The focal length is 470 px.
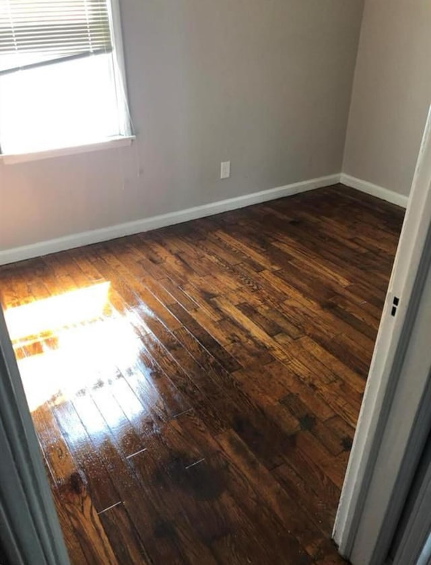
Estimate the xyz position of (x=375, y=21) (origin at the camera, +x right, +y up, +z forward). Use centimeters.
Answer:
(115, 188, 339)

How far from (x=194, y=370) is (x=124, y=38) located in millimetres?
1876

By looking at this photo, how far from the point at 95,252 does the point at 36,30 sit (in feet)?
4.08

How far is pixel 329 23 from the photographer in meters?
3.33

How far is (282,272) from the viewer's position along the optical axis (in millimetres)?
2771

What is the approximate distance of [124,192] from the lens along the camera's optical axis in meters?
3.04

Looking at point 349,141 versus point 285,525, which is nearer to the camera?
point 285,525

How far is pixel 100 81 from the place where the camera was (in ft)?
8.73

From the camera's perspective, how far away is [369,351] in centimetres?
213

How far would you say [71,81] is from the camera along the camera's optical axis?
2574mm

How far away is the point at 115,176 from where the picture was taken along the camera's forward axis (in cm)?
296

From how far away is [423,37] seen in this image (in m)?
3.09

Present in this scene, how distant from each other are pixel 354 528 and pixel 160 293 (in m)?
1.57

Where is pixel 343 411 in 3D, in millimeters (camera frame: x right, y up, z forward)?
(492, -498, 1817)

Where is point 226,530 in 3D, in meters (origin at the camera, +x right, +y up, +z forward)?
(0.03, -0.75, 1.42)

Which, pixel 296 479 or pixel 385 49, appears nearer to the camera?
pixel 296 479

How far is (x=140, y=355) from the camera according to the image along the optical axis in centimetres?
211

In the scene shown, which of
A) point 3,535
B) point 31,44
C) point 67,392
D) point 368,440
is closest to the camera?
point 3,535

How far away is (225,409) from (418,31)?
282cm

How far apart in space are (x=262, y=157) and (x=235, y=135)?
1.04 ft

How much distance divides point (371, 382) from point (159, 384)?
3.46ft

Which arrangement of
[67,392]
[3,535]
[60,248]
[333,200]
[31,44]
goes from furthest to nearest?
[333,200] > [60,248] > [31,44] > [67,392] > [3,535]

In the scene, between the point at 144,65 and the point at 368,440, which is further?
the point at 144,65
